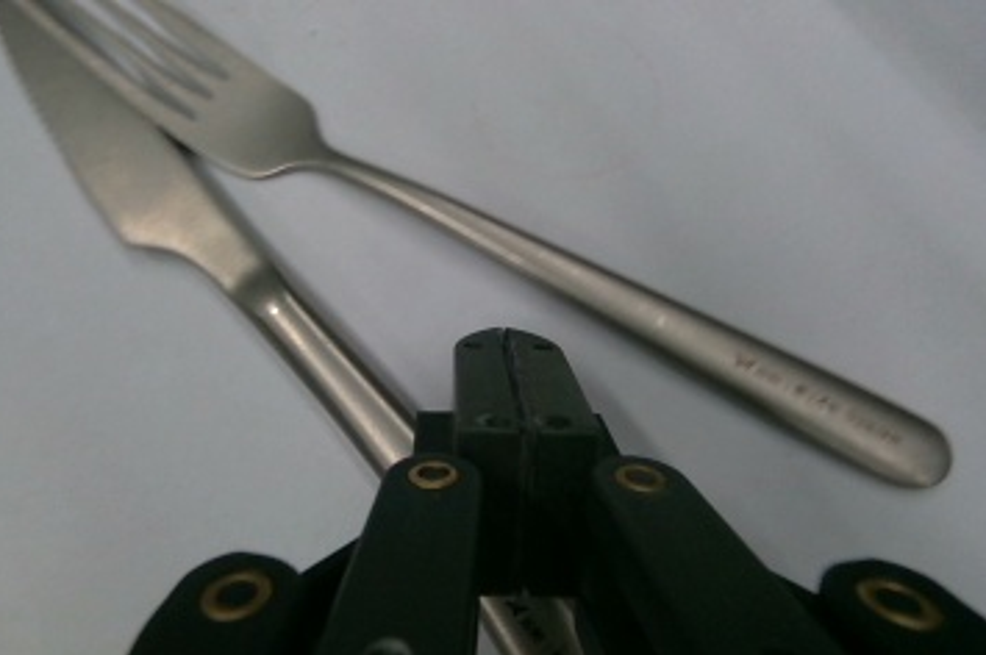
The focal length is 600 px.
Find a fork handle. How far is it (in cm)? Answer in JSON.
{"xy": [865, 428], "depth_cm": 10.2}
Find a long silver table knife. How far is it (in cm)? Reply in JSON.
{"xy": [145, 187], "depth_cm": 13.1}
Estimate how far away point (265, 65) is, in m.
0.138
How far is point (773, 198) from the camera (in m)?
0.117
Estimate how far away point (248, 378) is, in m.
0.118
